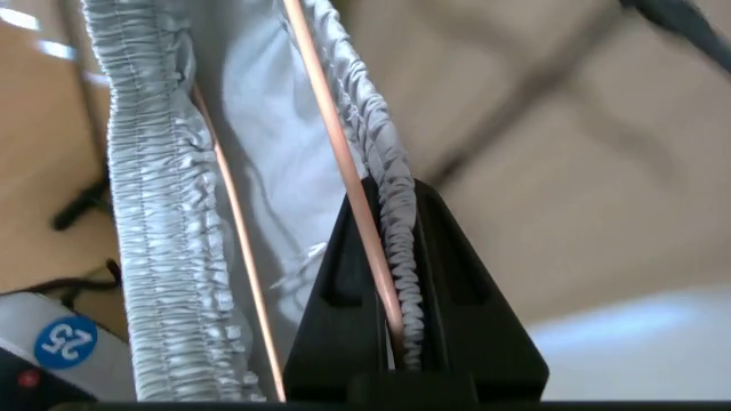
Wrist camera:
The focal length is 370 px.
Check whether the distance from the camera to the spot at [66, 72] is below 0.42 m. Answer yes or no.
no
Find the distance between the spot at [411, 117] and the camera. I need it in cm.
approximately 86.1 cm
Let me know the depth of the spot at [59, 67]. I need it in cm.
approximately 100.5 cm
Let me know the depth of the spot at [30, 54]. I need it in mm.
approximately 963 mm
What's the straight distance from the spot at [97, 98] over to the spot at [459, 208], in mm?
approximately 1112 mm
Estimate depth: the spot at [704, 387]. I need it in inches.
approximately 31.6 in
